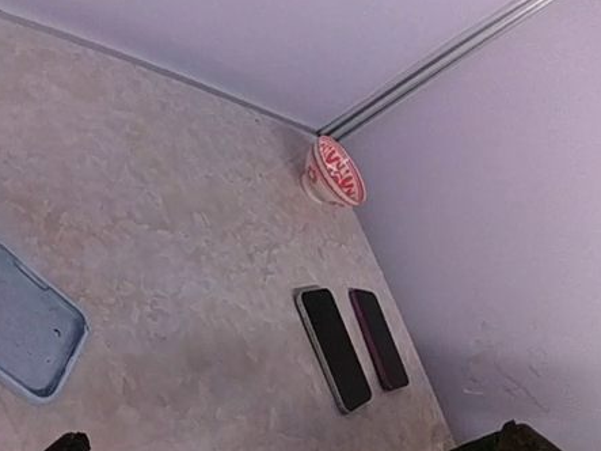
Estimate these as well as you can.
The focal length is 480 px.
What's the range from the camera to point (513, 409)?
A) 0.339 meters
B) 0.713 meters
B
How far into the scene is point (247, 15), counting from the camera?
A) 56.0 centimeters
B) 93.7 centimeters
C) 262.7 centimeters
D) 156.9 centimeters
A
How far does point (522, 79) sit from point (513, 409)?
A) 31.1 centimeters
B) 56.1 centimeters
B
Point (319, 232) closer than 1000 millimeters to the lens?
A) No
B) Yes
B
